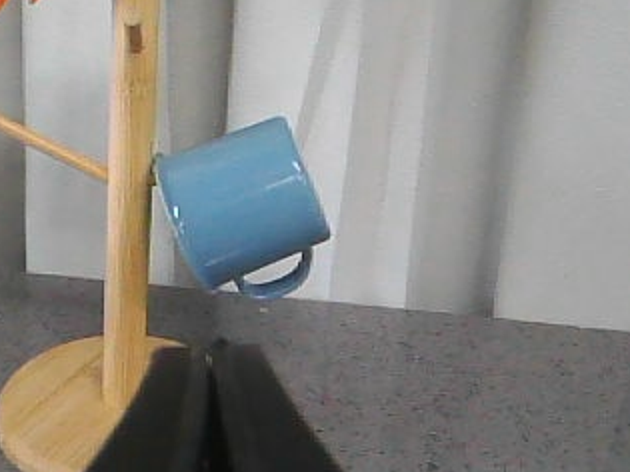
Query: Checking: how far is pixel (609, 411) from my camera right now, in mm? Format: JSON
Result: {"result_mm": 588}
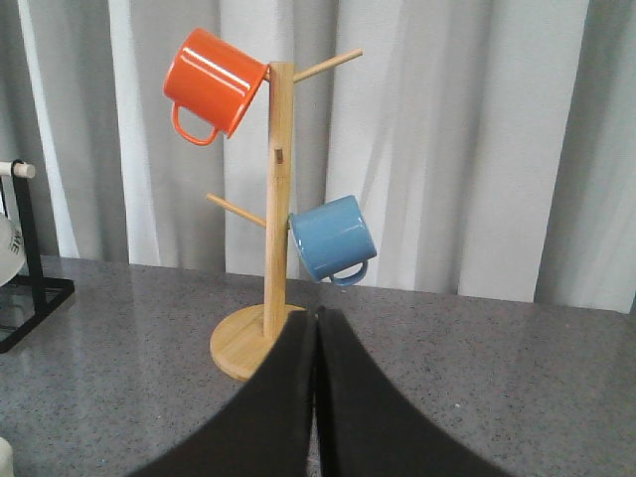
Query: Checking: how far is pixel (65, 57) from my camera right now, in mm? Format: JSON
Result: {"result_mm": 607}
